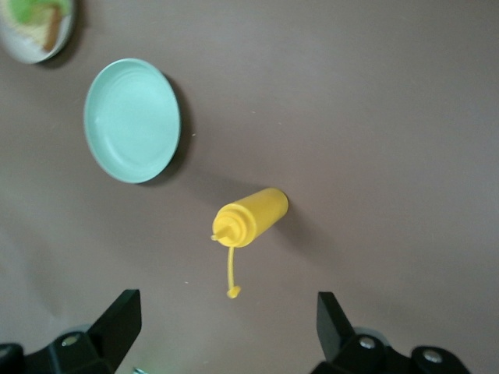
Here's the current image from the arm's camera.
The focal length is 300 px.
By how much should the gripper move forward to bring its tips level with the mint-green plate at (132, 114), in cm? Still 36.4 cm.
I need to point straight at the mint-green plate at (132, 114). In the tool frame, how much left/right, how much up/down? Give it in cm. You'd move 18.6 cm to the left and 14.3 cm up.
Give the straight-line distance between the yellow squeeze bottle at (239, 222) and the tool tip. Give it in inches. Approximately 5.7 in.
